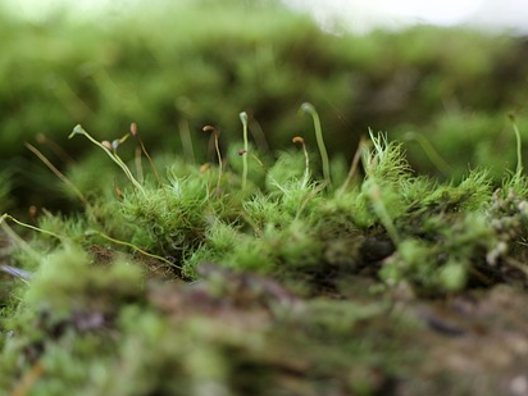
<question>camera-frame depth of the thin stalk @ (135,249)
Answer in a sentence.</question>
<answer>From the lens, the thin stalk @ (135,249) is about 14.2 centimeters away.</answer>
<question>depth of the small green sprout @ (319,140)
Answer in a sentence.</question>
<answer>From the lens, the small green sprout @ (319,140) is about 17.7 centimeters away.</answer>
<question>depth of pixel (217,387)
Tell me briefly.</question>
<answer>From the lens, pixel (217,387) is about 10.0 centimeters away.</answer>
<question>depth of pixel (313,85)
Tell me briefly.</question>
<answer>From the lens, pixel (313,85) is about 20.4 centimeters away.</answer>
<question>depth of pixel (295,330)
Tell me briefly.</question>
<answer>From the lens, pixel (295,330) is about 11.2 centimeters away.</answer>
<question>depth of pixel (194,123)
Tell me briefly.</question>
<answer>From the lens, pixel (194,123) is about 19.8 centimeters away.</answer>
